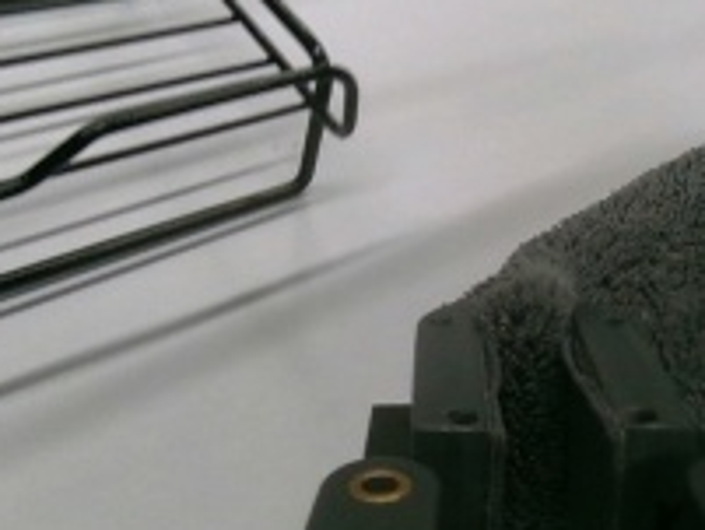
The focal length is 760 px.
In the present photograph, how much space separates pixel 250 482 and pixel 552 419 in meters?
0.09

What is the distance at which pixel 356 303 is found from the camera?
20.0 cm

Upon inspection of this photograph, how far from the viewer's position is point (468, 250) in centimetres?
21.8

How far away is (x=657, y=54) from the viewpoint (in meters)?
0.31

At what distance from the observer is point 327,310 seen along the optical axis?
19.6cm

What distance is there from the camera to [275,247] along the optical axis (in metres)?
0.21

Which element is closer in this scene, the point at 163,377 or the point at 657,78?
the point at 163,377

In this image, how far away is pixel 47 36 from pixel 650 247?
0.673 feet

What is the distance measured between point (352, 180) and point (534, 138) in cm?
7.0

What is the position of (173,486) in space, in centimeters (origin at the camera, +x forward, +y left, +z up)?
(16.1, 3.7, -4.6)

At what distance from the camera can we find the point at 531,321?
0.10 meters

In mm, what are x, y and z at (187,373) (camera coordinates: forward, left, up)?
(179, 37, -25)

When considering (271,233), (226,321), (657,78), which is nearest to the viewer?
(226,321)

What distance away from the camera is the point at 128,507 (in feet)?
0.51

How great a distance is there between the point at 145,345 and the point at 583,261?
0.11m

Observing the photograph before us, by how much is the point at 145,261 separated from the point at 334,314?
0.05 metres

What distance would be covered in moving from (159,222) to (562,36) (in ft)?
0.60

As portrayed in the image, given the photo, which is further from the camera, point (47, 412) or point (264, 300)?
point (264, 300)

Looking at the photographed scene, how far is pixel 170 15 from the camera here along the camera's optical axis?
0.27m

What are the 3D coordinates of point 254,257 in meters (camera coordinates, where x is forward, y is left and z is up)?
(0.204, 0.025, 0.001)

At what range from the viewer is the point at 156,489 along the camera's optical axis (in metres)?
0.16

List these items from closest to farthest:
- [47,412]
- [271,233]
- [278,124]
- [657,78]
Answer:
1. [47,412]
2. [271,233]
3. [278,124]
4. [657,78]

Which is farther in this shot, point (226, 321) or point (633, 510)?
point (226, 321)
